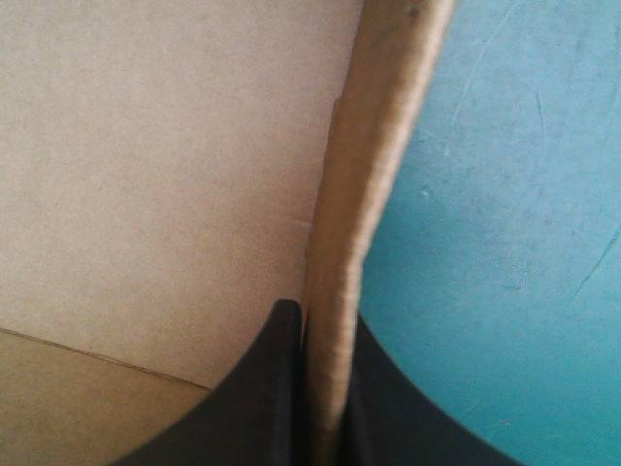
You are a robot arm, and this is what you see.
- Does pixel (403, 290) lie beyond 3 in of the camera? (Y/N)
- Y
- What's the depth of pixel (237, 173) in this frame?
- roughly 7.0 in
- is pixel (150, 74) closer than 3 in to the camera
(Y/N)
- N
